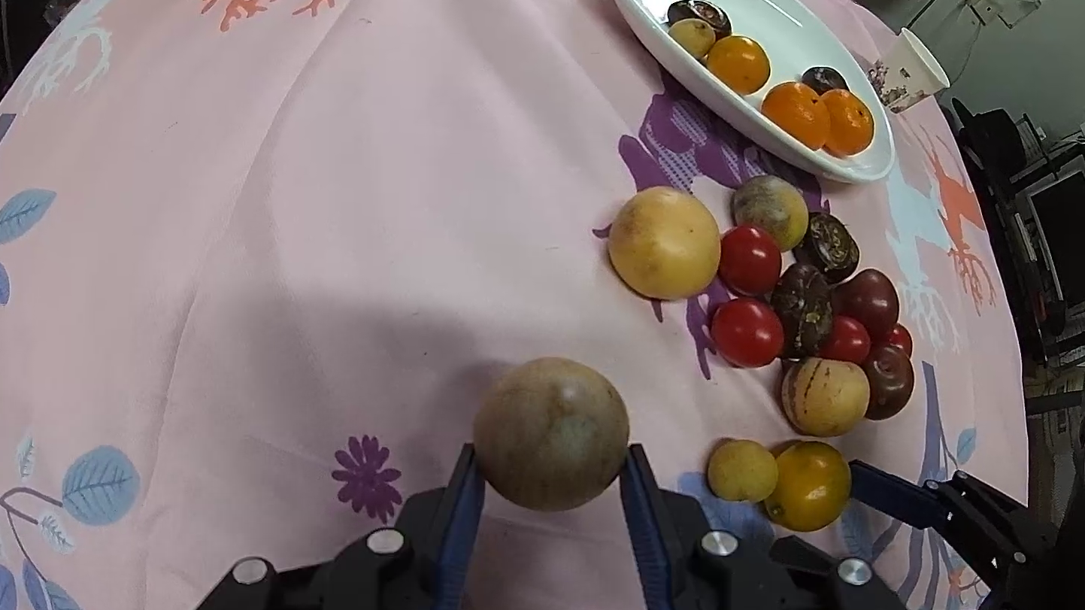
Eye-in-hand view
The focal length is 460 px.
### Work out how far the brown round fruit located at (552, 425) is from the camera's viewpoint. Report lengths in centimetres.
Estimated at 10.5cm.

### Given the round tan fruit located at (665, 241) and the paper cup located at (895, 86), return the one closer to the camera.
Closer: the round tan fruit

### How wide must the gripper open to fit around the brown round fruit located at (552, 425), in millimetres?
Somewhere near 38mm.

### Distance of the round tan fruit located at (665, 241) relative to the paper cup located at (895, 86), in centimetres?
I get 38.3cm.

